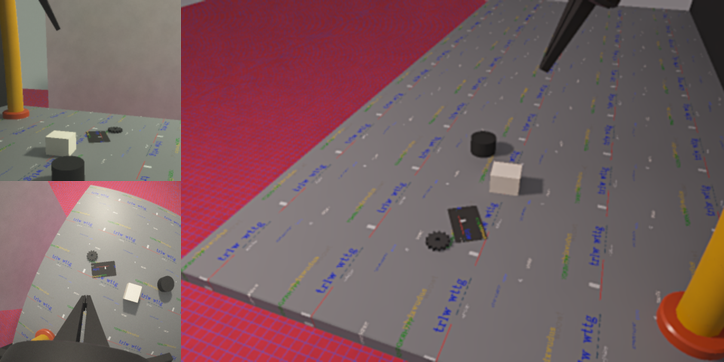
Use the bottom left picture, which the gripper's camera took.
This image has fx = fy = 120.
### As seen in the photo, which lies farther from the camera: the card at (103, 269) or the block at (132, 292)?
the card

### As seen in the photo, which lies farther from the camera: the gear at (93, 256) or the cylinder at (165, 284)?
the gear

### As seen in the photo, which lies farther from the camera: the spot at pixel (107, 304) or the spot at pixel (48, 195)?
the spot at pixel (48, 195)

